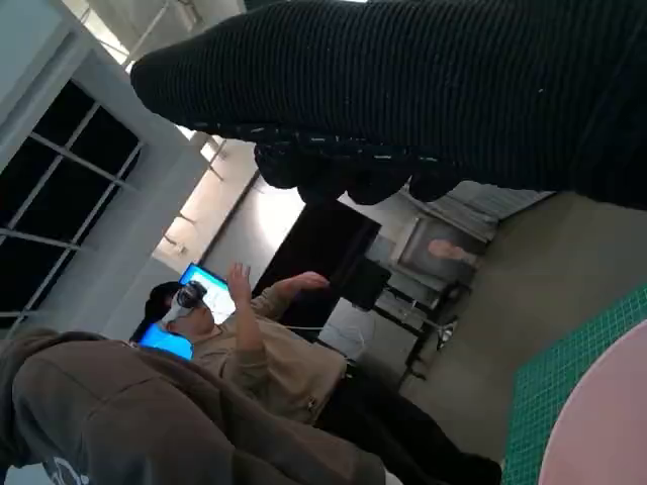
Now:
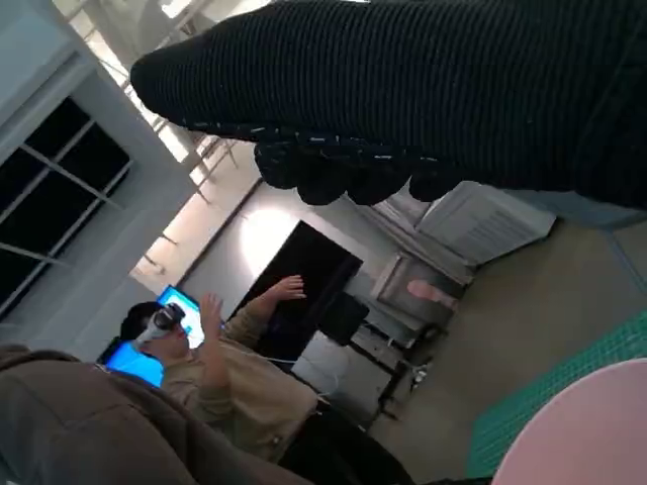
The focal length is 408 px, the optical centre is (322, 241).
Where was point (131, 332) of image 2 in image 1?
[157, 313]
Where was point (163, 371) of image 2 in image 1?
[191, 347]
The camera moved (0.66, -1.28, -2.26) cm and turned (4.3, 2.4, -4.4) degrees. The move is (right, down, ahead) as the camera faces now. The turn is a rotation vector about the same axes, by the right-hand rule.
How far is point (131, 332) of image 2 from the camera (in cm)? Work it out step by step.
In image 1: (157, 313)
Lens distortion: small
With the camera's turn undone = (157, 313) rotated by (-4.3, -2.4, 4.4) degrees = (128, 333)
Disparity in x = 128 - 131 = -3 px, too small to triangulate
Depth by eye ~ 128.6 cm
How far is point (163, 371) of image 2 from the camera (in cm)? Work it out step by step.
In image 1: (191, 347)
Lens distortion: small
With the camera's turn undone = (191, 347) rotated by (-4.3, -2.4, 4.4) degrees = (159, 371)
Disparity in x = 159 - 163 = -4 px, too small to triangulate
Depth by eye ~ 121.4 cm
